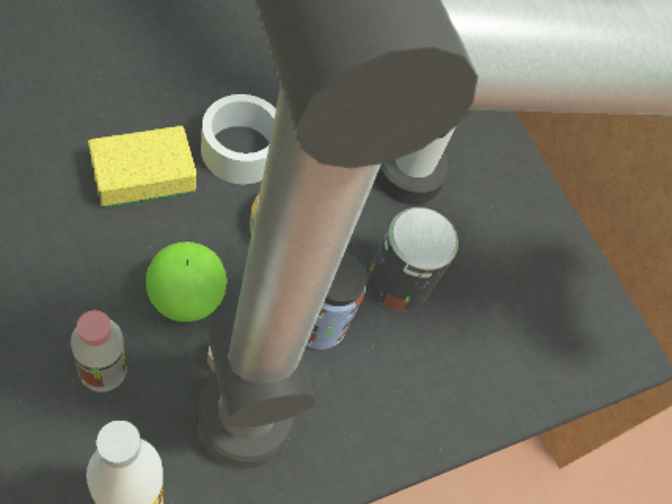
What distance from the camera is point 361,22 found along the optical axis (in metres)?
0.30

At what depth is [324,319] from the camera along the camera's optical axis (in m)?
0.80

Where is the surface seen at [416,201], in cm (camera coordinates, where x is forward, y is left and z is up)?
(97.6, -9.7, 6.1)

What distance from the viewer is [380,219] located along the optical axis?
967mm

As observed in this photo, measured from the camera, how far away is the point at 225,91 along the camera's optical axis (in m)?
1.02

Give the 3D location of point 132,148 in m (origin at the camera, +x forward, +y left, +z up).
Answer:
(0.904, 0.231, 0.118)

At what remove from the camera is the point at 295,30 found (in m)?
0.32

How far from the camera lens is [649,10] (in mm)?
384

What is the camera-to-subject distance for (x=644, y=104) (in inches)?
15.78

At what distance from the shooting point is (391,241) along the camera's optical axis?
0.83 metres

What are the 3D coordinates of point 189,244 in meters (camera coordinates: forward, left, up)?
(0.827, 0.153, 0.008)

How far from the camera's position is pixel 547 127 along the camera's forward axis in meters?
1.28
